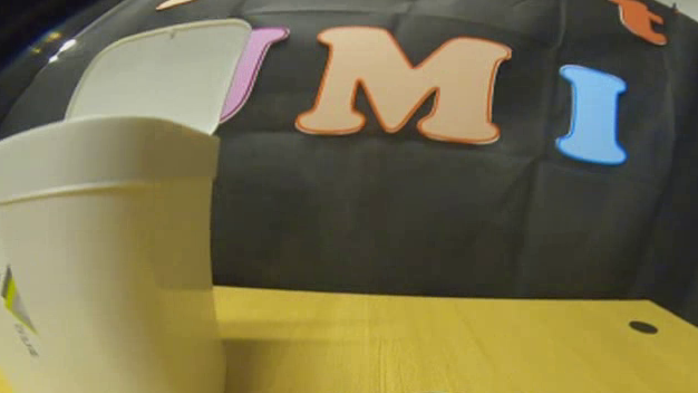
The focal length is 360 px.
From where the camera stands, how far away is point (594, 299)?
0.60 meters

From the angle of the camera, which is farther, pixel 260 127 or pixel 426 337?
pixel 260 127

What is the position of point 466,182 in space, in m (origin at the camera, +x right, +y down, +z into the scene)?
(0.210, -0.034, 0.617)

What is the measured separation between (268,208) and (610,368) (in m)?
0.63

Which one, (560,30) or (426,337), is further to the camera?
(560,30)

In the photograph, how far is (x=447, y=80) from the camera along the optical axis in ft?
1.98

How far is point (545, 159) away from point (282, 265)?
0.55 m

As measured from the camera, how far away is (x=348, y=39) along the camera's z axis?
0.60 m

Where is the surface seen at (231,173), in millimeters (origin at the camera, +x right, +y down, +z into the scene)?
(-220, -57, 633)

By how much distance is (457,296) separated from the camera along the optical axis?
0.63 metres

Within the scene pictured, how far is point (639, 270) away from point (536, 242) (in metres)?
0.30

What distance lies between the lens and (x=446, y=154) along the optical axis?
61.5 centimetres

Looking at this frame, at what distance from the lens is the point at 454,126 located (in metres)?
0.61

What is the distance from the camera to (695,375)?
25.3cm

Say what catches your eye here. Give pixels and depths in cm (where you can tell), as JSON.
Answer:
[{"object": "wooden table", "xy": [507, 342], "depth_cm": 41.3}, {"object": "white bin", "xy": [95, 286]}]

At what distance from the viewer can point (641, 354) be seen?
0.34 m

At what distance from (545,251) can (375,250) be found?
0.34 metres

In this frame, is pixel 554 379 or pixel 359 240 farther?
pixel 359 240
